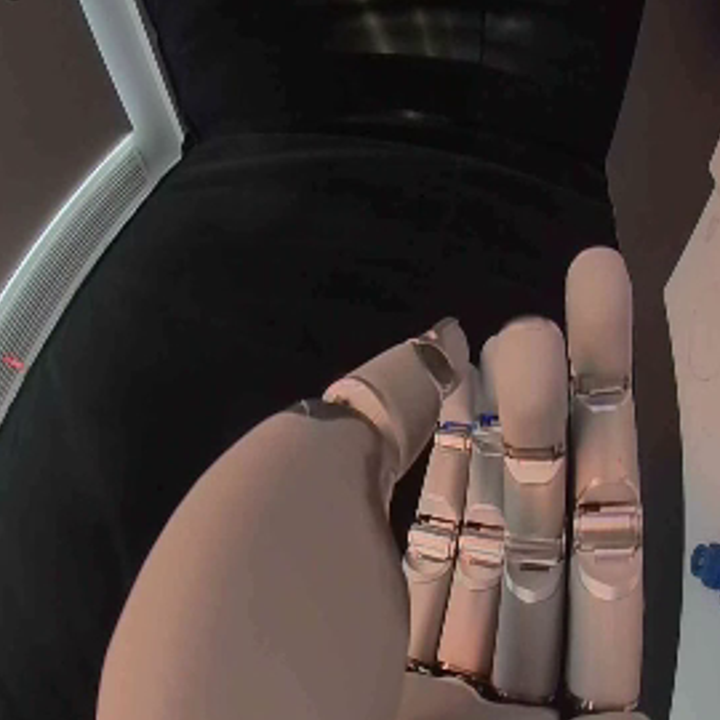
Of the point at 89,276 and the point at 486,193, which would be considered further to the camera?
the point at 89,276

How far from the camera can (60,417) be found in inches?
31.49

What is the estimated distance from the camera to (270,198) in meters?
1.01

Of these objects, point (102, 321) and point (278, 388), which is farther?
point (102, 321)

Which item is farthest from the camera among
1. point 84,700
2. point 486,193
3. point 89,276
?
point 89,276

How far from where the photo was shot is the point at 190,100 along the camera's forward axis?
4.171ft

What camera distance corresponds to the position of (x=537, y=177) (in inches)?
34.12

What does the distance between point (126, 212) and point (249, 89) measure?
0.59m

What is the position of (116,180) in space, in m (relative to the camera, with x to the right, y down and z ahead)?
(-0.926, -0.603, 1.184)

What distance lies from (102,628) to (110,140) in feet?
4.45

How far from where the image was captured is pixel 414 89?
978mm

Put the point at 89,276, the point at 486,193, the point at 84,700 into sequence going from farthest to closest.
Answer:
1. the point at 89,276
2. the point at 486,193
3. the point at 84,700

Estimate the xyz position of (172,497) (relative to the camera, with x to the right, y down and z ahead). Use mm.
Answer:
(-372, 202, 627)

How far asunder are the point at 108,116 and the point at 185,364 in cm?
103.5

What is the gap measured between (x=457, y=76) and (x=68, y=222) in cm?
132.5

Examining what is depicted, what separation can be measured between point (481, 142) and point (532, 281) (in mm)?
449

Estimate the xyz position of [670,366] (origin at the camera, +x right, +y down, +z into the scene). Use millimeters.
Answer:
(274, -10, 252)

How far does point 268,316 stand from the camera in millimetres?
791

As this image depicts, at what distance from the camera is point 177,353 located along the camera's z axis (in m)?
0.80

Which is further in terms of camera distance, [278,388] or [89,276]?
[89,276]

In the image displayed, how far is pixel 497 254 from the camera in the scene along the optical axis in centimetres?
75.7

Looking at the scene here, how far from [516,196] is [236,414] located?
771 millimetres

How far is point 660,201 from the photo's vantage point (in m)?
0.32
